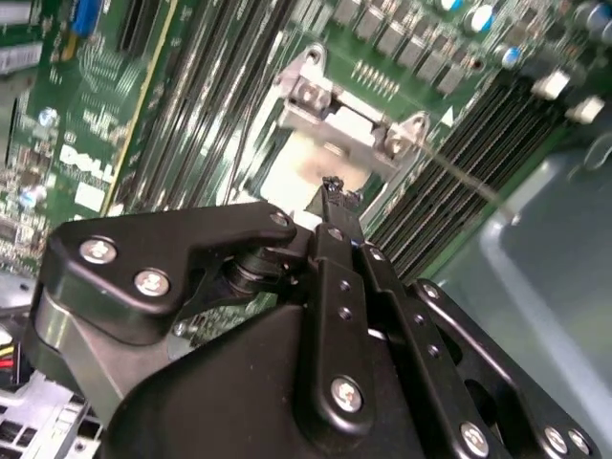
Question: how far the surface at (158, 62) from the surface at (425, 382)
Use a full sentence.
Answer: The vector from the surface at (158, 62) to the surface at (425, 382) has a length of 13.1 cm.

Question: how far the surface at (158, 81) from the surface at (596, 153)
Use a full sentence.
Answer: The vector from the surface at (158, 81) to the surface at (596, 153) has a length of 18.2 cm.

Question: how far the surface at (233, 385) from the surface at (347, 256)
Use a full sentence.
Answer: The vector from the surface at (233, 385) to the surface at (347, 256) has a length of 6.1 cm.

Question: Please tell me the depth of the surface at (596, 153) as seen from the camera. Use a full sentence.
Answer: Along the camera's viewing axis, the surface at (596, 153) is 15.8 cm out.

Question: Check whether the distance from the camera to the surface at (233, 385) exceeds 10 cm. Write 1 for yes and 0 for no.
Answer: 0

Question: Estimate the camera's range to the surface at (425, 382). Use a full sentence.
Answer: The image puts the surface at (425, 382) at a depth of 7.7 cm.

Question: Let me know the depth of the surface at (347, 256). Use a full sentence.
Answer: The range from the camera to the surface at (347, 256) is 11.6 cm.

